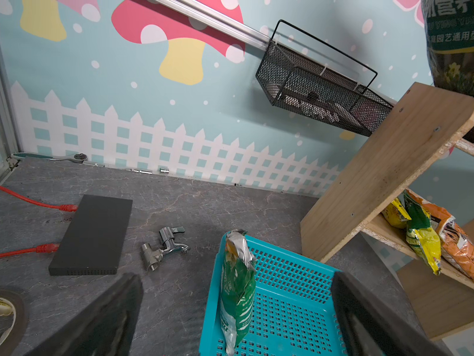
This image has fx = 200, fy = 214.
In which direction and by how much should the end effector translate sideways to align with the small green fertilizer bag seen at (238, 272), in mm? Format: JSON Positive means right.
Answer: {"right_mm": 7}
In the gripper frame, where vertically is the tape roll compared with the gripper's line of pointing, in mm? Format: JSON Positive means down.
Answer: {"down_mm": 191}
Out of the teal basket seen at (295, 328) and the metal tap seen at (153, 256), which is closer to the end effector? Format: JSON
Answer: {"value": "metal tap"}
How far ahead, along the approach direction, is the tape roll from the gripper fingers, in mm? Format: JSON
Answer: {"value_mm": 116}
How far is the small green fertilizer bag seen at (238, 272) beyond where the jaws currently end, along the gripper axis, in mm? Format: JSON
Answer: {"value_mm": 138}
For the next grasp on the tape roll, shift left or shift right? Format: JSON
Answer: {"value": "left"}
